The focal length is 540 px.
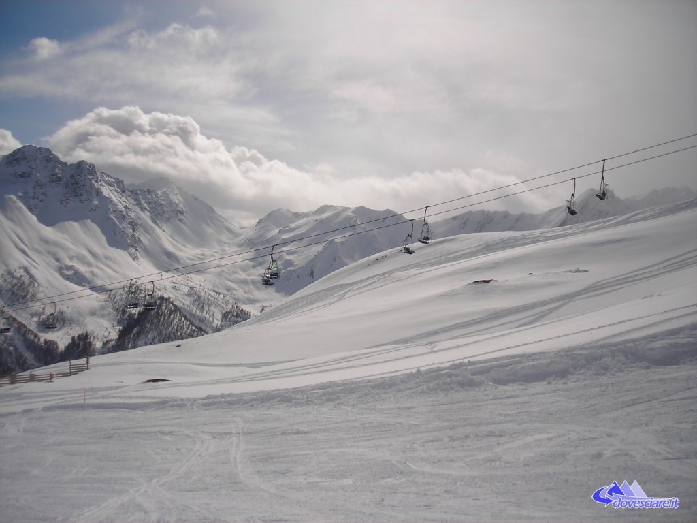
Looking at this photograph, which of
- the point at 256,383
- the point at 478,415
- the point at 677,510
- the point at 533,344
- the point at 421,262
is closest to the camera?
the point at 677,510

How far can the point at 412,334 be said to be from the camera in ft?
99.7

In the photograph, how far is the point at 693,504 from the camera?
885cm

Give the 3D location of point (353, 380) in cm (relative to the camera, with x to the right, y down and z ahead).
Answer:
(18, 407, 1845)

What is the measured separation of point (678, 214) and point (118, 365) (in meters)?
49.3

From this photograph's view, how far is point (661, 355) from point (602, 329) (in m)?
2.99

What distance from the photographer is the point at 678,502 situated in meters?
8.96

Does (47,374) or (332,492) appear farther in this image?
(47,374)

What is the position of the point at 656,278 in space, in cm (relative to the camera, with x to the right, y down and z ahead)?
(1774, 100, 3100)

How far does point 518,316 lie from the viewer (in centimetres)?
2991

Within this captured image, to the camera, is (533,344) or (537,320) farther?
(537,320)

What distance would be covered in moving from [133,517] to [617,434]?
10153 millimetres

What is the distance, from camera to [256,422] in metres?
16.0

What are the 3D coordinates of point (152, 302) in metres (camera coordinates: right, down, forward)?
(-18.32, 3.79, 50.38)

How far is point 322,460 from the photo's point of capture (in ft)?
41.0

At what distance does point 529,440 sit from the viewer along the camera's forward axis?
38.8 feet

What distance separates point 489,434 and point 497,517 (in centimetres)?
328

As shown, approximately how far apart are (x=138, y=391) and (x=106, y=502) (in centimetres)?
1149

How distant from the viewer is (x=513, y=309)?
103ft

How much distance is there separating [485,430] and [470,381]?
3.39m

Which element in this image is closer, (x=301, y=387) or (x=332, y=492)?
(x=332, y=492)

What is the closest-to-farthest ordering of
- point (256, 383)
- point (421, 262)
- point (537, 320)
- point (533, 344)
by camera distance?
point (533, 344) < point (256, 383) < point (537, 320) < point (421, 262)

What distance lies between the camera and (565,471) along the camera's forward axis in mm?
10406
